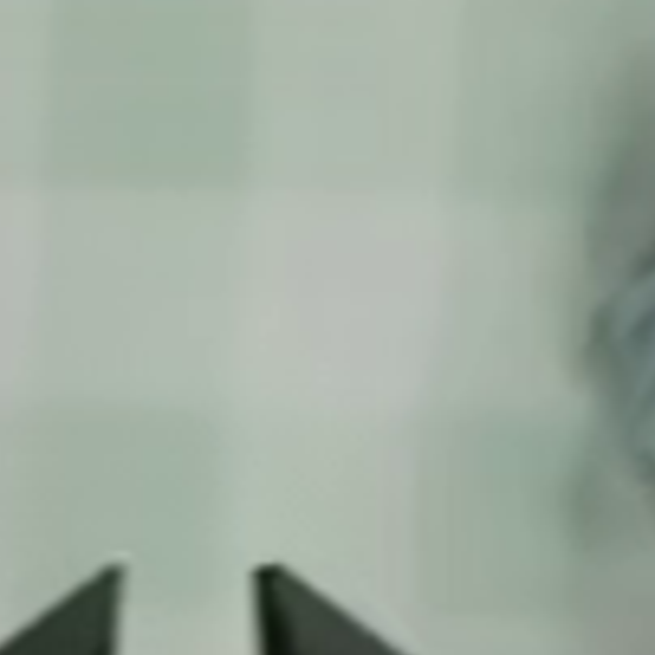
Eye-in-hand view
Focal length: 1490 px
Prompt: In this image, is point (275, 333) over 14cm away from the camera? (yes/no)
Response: yes

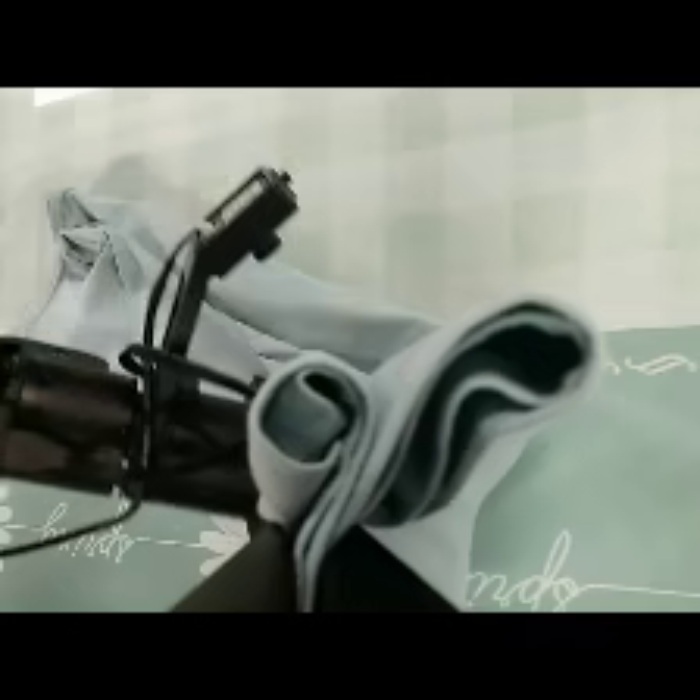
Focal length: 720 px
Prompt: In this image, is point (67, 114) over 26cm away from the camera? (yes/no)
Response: yes

